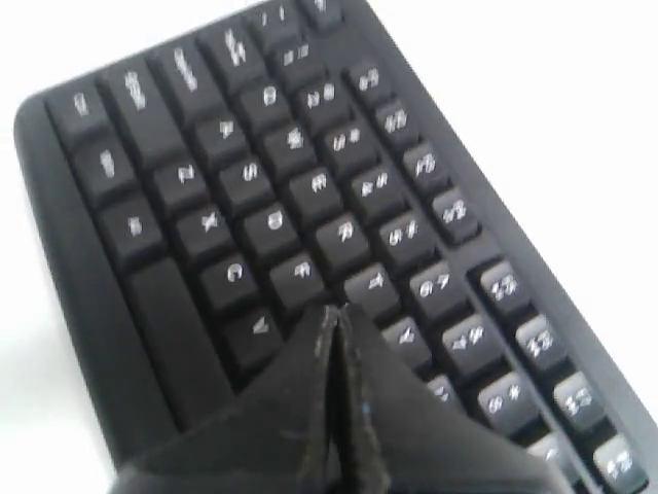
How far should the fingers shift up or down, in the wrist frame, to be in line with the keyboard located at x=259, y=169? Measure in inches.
Up by 1.3 inches.

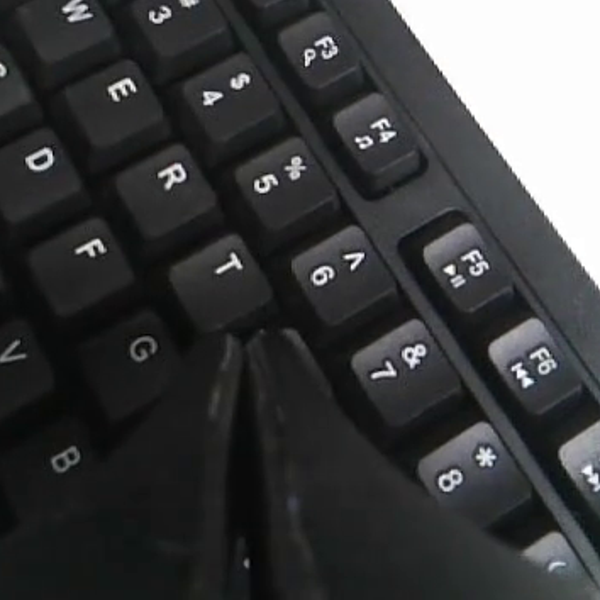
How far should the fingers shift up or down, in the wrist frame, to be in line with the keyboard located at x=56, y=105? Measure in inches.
Up by 1.5 inches.

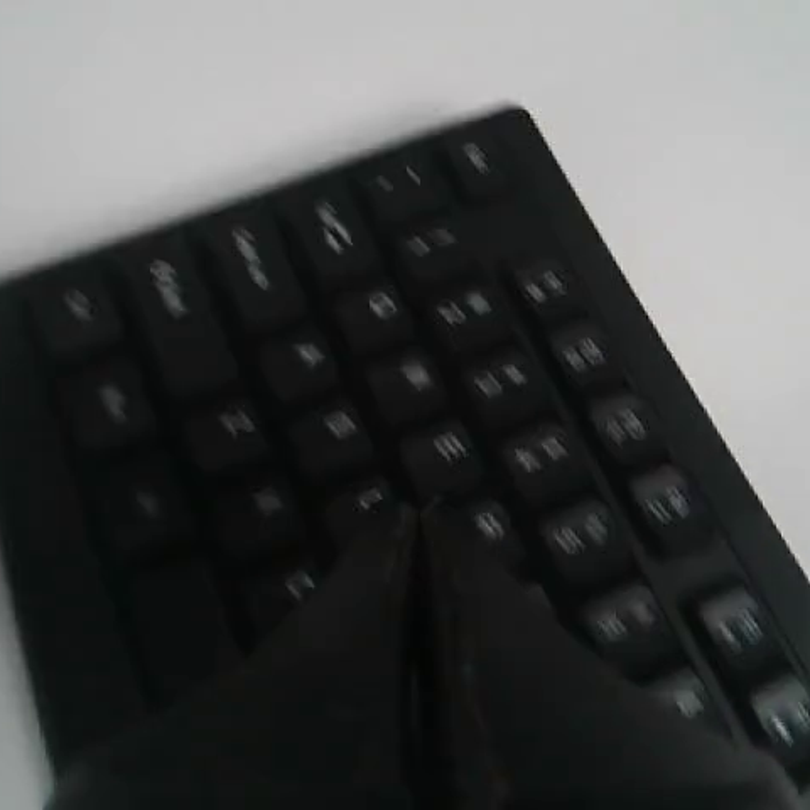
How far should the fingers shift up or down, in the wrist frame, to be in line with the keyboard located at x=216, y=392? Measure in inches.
Up by 0.4 inches.

